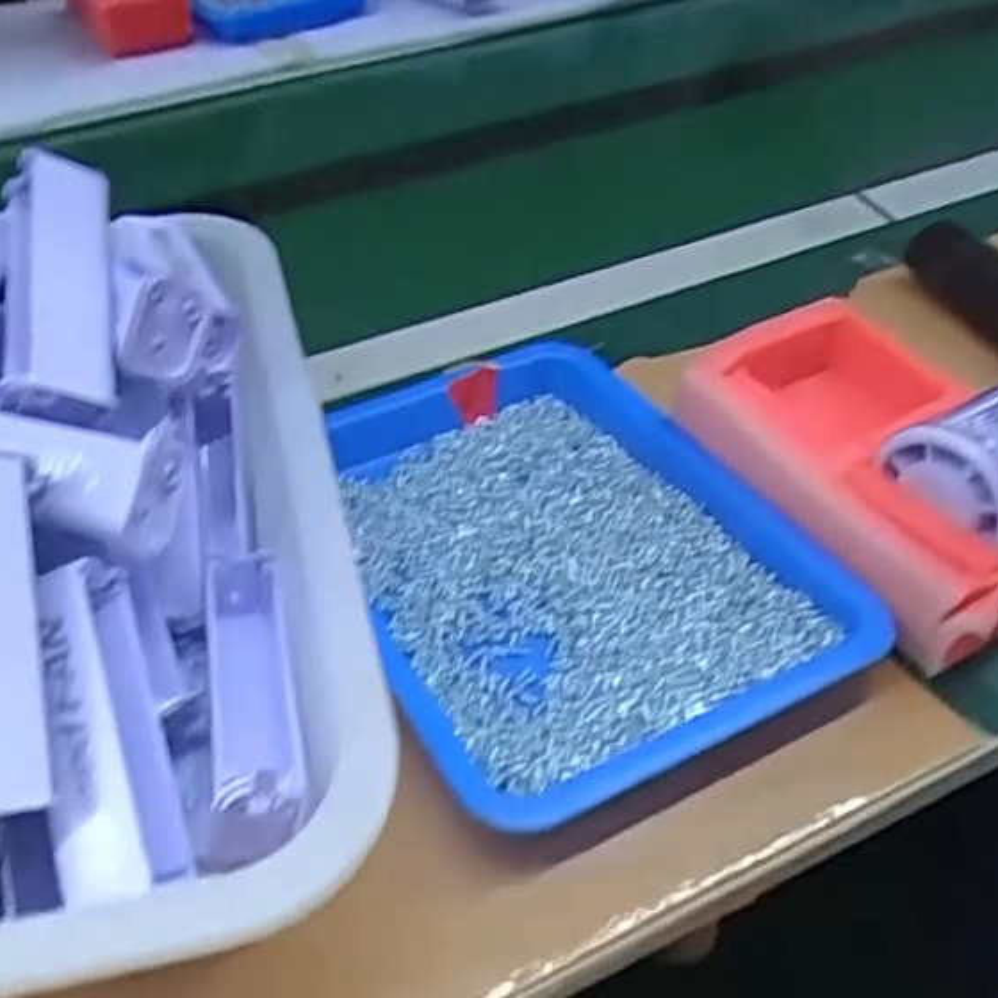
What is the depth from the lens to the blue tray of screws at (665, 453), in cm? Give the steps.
Edges: (453, 796), (866, 584)
True size across the view: about 18.7 cm
Apparent size = sqrt((866 - 453)^2 + (796 - 584)^2) = 464 px
Focal length: about 1010 px
Depth = focal length * true size / apparent size = 1010 * 18.7 / 464 = 40.7 cm
